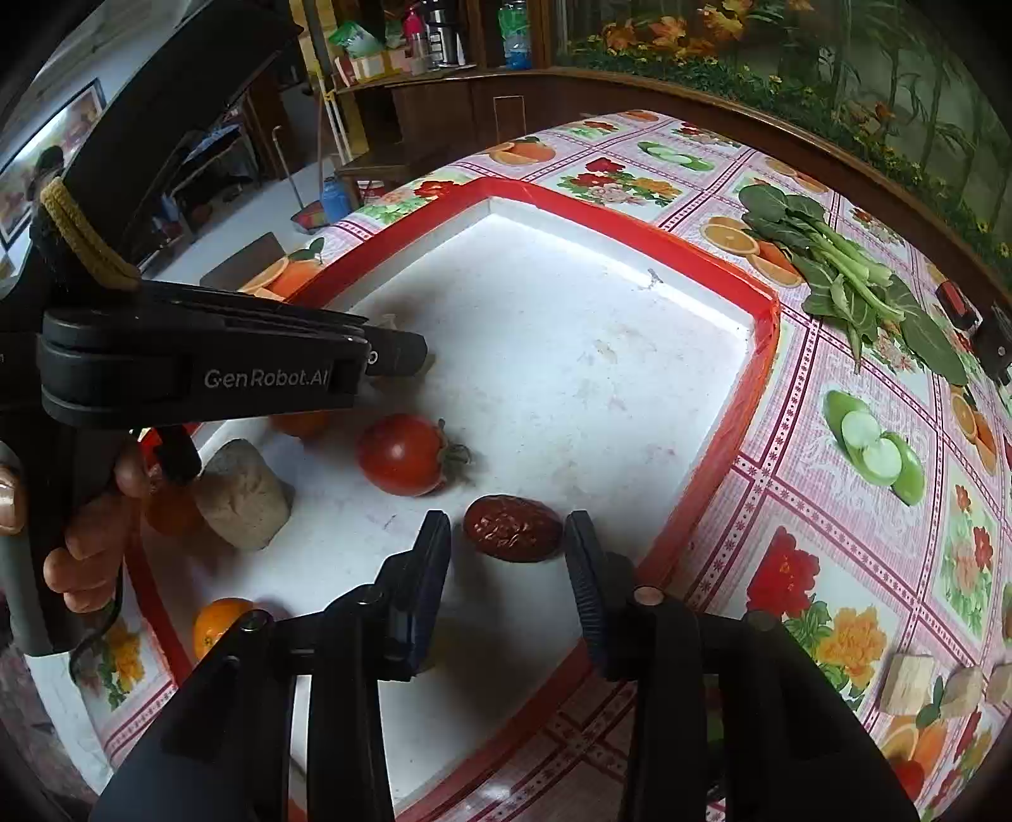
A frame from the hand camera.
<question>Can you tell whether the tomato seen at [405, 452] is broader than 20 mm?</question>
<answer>yes</answer>
